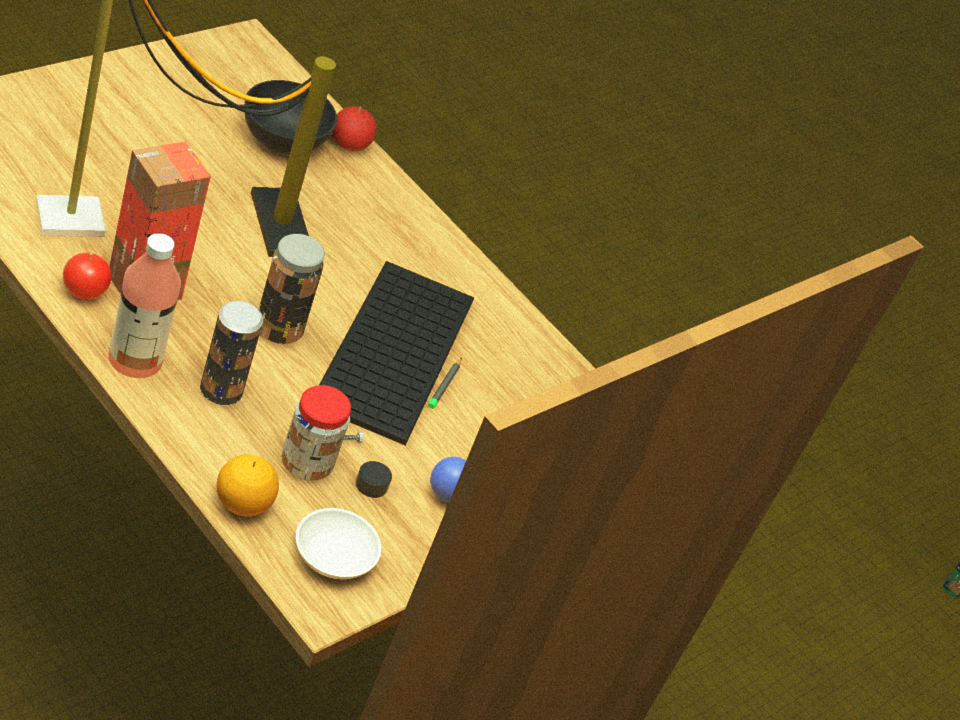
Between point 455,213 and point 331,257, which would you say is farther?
point 455,213

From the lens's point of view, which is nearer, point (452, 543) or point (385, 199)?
point (452, 543)

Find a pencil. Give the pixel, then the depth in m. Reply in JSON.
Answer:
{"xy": [444, 384], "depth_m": 2.390}

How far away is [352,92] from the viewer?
4285 mm

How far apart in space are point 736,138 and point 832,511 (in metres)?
1.204

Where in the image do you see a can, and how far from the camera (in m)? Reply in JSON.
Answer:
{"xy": [231, 353], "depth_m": 2.202}

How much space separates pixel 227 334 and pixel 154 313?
90mm

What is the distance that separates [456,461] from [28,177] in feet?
2.331

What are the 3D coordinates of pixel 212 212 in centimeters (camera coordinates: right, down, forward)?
(-36.1, -19.9, 251.3)

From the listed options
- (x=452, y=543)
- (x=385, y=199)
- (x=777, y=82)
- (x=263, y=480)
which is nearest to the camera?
(x=452, y=543)

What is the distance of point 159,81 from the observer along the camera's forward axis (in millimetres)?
2680

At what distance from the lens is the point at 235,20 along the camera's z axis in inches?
171.46

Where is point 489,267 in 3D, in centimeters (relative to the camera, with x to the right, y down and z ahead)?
(1.3, -12.9, 259.4)

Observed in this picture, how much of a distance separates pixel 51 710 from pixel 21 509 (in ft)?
1.338

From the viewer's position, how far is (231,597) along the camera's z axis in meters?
3.176

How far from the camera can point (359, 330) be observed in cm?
240.5

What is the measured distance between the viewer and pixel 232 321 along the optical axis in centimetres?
218.2

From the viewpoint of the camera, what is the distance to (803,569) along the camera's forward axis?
3.607m

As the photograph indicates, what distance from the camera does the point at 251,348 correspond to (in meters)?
2.209
